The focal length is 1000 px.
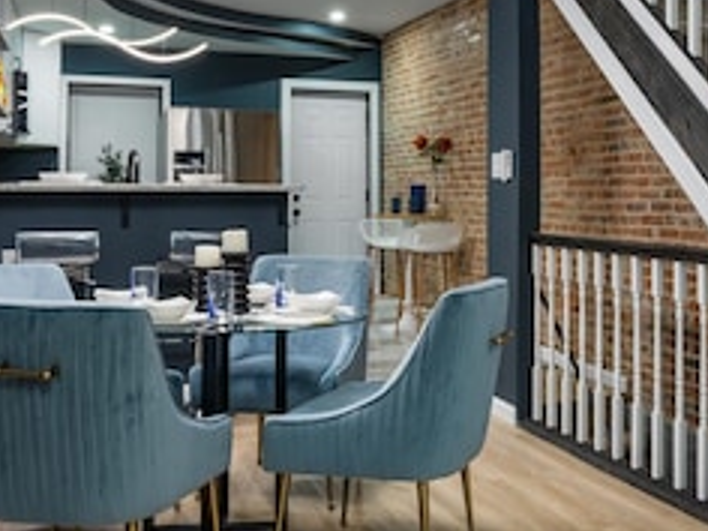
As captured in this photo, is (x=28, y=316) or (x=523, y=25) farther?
(x=523, y=25)

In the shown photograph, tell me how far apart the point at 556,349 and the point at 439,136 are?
4.22 m

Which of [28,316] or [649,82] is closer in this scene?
[28,316]

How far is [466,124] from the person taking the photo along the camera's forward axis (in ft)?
25.8

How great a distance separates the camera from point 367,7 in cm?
843

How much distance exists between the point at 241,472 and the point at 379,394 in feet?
5.02

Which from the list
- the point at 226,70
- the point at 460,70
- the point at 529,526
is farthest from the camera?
the point at 226,70

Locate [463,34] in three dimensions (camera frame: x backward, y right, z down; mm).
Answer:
(-7727, 876, -1833)

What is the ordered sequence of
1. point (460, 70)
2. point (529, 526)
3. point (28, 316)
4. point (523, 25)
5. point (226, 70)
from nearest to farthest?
point (28, 316), point (529, 526), point (523, 25), point (460, 70), point (226, 70)

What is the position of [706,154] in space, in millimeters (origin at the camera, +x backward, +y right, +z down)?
(-3344, 1241, -387)

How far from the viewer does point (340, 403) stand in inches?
129

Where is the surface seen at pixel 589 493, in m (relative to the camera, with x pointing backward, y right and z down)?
(-3.76, 0.90, 0.86)

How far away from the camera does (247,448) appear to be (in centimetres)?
461

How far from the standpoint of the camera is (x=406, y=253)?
840 centimetres

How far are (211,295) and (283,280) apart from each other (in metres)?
0.89

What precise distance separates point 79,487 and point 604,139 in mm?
3768

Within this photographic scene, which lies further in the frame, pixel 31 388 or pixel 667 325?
pixel 667 325

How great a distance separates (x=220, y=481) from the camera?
3463 mm

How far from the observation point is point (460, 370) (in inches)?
111

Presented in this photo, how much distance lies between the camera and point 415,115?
29.6 feet

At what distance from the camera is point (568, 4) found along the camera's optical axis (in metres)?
4.22

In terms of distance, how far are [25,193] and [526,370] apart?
2.64 m

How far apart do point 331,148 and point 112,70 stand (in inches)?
85.8
